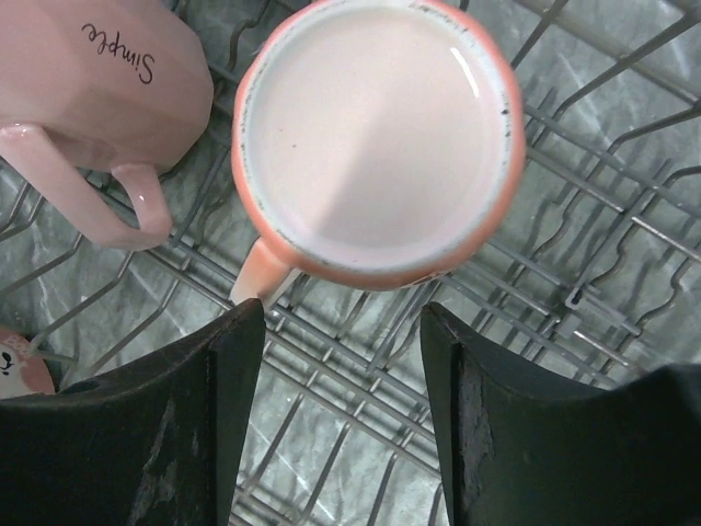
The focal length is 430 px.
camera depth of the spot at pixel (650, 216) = 20.2cm
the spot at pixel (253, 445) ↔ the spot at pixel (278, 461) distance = 14.5cm
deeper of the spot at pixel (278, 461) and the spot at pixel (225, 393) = The spot at pixel (278, 461)
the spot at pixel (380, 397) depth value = 22.4cm
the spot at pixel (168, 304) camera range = 23.0cm
